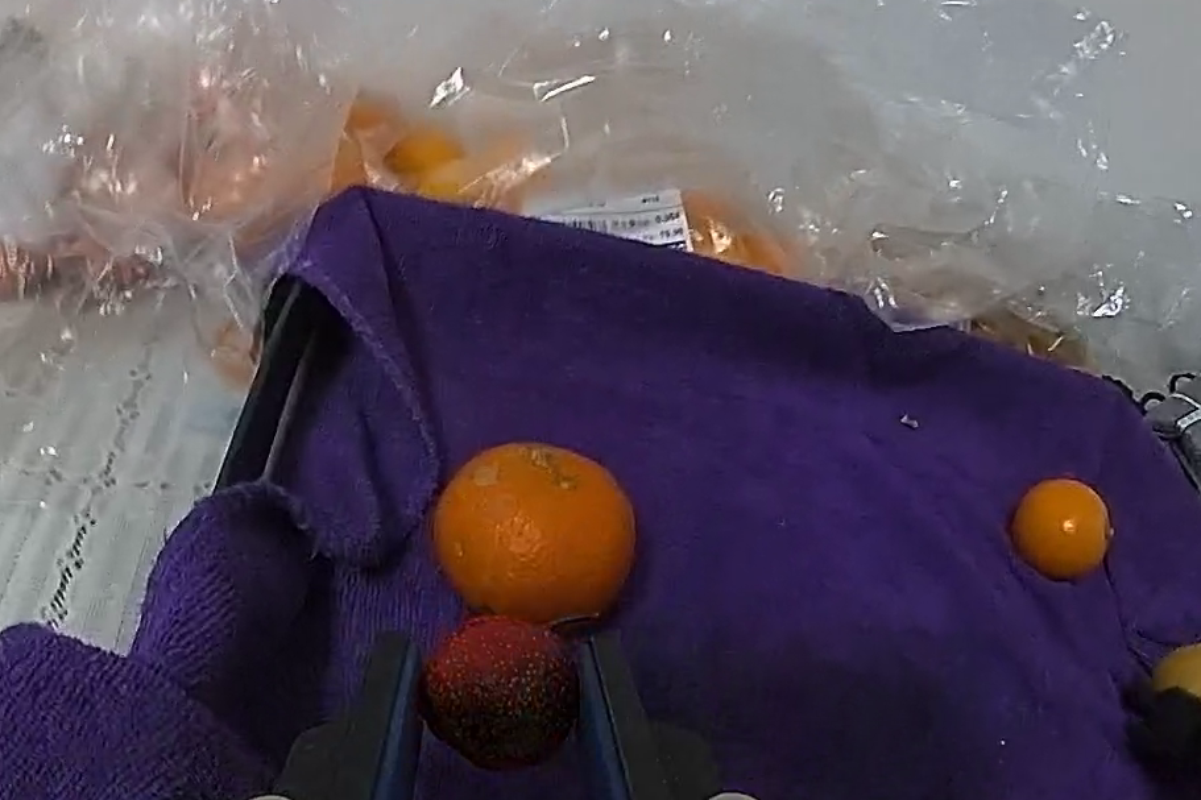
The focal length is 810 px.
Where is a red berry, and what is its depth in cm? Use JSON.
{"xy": [501, 691], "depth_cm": 11.1}
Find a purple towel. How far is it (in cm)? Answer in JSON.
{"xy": [773, 489], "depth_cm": 22.0}
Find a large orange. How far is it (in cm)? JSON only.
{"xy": [533, 531], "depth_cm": 15.3}
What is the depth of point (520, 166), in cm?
24.8
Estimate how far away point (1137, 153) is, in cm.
33.8
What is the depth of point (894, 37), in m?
0.263
